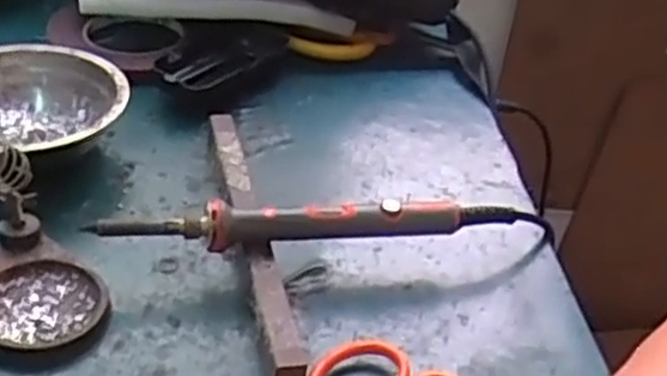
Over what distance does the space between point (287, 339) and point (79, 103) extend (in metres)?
0.245

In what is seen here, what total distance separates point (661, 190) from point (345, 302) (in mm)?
581

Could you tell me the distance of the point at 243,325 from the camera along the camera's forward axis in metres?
0.414

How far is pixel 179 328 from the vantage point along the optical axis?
40.1 cm

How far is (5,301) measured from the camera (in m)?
0.394

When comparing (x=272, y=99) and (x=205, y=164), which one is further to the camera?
(x=272, y=99)

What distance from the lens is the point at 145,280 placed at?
0.428m

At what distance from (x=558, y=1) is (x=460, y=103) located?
0.241 meters

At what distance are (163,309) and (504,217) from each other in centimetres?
19.1

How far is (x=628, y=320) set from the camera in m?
0.975

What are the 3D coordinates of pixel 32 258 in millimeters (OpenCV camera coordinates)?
(-156, 36, 415)

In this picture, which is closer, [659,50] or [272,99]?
[272,99]

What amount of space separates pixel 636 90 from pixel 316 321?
548mm

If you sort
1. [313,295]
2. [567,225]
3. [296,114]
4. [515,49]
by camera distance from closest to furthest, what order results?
1. [313,295]
2. [296,114]
3. [515,49]
4. [567,225]

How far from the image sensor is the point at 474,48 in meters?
0.636

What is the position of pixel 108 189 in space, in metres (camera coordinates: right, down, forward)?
(-0.135, 0.001, 0.484)

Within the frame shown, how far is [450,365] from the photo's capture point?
1.333 ft

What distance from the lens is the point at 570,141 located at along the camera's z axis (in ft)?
2.917

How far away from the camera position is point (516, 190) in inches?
21.00

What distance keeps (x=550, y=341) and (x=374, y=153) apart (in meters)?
0.174

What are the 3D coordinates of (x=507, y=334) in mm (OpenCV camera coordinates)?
(87, 74, 427)

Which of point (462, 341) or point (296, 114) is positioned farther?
point (296, 114)

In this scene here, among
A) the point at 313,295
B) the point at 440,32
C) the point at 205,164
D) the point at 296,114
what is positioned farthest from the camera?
the point at 440,32
